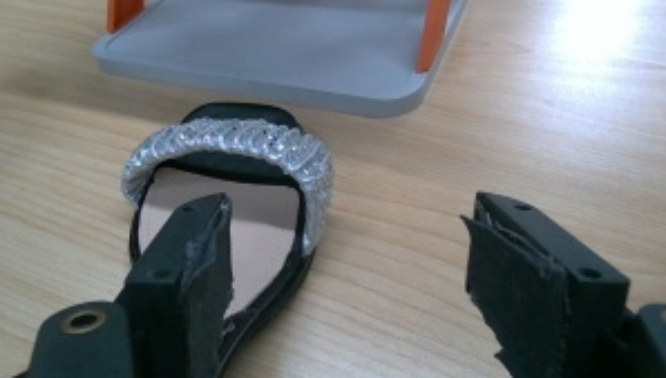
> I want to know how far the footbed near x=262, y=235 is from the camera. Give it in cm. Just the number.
20.0
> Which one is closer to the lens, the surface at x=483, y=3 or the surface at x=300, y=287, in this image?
surface at x=300, y=287
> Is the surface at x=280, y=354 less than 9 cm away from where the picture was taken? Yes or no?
no
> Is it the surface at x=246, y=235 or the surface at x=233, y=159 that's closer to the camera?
surface at x=246, y=235
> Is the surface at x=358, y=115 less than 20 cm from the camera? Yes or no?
no
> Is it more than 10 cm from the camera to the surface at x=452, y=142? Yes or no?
yes
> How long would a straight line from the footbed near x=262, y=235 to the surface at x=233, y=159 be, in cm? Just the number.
5.2
